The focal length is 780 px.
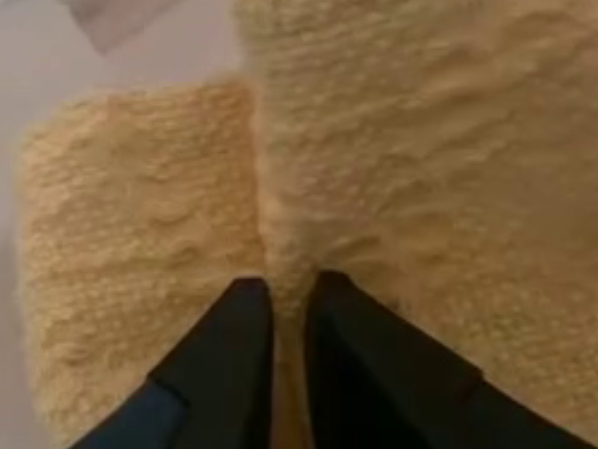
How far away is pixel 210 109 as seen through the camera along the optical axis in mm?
129

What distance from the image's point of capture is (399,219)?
0.388 feet

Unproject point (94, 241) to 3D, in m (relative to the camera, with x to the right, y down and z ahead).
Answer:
(-0.033, 0.003, 0.124)

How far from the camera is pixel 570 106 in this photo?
0.122 meters

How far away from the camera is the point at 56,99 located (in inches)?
5.65

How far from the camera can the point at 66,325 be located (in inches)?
4.77

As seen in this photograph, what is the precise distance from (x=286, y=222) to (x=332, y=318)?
1.20 inches

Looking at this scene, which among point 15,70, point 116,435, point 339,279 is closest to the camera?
point 116,435

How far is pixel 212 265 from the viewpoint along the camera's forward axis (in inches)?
4.78

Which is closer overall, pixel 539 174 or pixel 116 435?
pixel 116 435

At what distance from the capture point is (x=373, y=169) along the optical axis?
118 mm

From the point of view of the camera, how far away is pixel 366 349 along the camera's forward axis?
0.081 meters

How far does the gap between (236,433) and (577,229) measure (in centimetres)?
7.5

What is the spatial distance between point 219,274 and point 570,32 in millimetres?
65

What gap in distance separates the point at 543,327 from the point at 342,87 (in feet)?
0.149

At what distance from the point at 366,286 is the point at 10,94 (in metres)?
0.078

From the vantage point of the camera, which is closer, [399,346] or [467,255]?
[399,346]

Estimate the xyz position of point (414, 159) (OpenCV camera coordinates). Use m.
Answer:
(0.017, -0.010, 0.119)

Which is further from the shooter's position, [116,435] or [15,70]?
[15,70]

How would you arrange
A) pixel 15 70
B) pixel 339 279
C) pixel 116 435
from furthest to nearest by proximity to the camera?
pixel 15 70 → pixel 339 279 → pixel 116 435

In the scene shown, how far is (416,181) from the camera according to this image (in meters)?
0.119

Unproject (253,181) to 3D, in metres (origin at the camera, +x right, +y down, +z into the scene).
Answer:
(-0.008, -0.007, 0.125)
